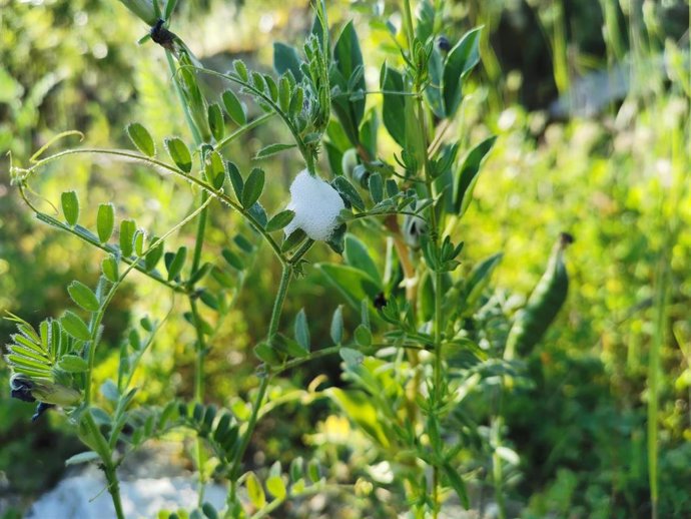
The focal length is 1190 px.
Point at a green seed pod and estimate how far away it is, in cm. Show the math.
Position in the image: (541, 304)
Edges: (511, 359), (572, 236)
Size in the image = √((572 - 511)² + (359 - 236)²) = 137 px
Real size ≈ 3.2 cm
Depth = focal length · real size / size in the image = 1190 · 3.2 / 137 = 27.8 cm
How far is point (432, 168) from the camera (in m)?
0.225
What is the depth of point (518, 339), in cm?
28.2
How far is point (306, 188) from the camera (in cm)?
20.8
